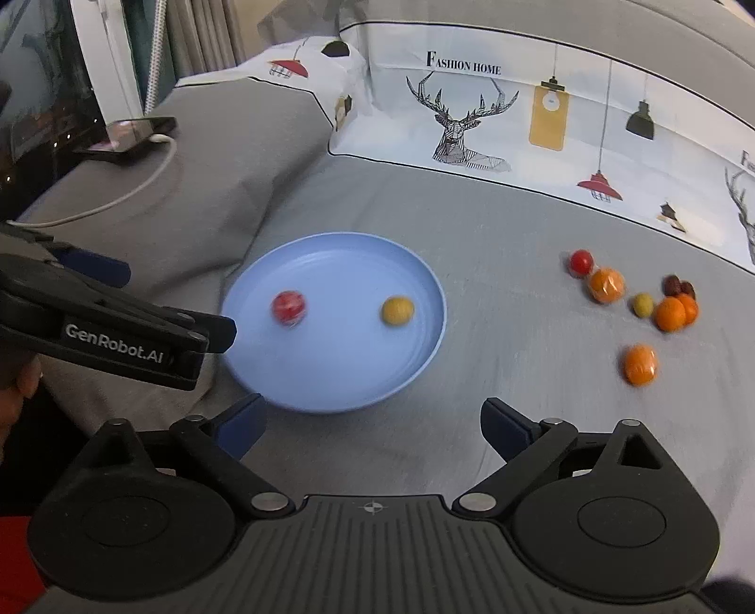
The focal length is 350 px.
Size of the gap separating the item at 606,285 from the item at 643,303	2 centimetres
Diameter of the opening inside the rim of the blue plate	19 centimetres
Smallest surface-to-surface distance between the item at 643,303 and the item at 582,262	6 centimetres
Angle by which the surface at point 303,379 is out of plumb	83 deg
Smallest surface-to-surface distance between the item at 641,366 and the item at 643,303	6 centimetres
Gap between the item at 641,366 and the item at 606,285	6 centimetres
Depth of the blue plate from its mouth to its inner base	2 centimetres
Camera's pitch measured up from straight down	40 deg
